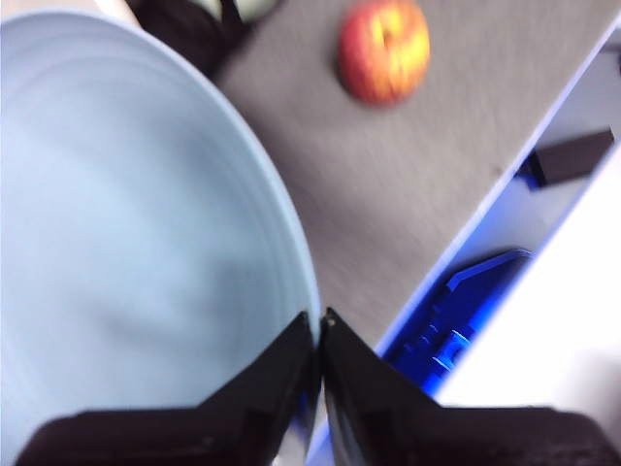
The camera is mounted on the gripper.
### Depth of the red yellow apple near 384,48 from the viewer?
approx. 30.9 cm

